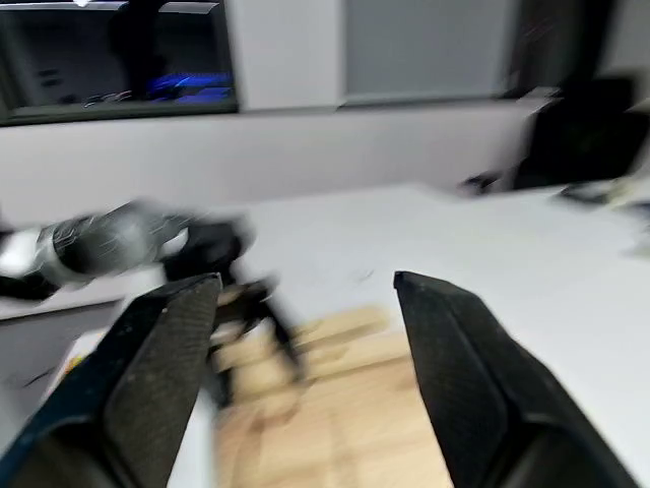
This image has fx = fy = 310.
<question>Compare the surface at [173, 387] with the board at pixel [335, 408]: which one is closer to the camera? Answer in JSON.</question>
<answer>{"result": "surface at [173, 387]"}</answer>
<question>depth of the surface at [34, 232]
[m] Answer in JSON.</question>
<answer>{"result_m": 0.273}</answer>
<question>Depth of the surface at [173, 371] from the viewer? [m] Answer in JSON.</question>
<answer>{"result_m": 0.068}</answer>
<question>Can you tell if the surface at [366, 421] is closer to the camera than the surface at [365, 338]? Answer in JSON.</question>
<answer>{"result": true}</answer>
